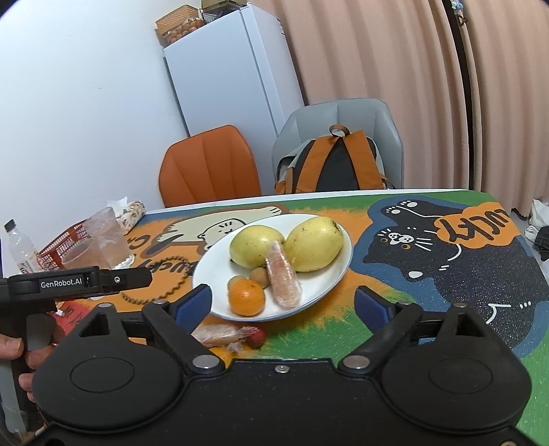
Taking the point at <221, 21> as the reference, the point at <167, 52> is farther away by 138 mm.
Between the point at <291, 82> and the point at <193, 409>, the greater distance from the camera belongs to the point at <291, 82>.
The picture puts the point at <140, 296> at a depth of 368 mm.
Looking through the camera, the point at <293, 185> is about 785 mm away.
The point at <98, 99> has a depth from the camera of 769 mm.
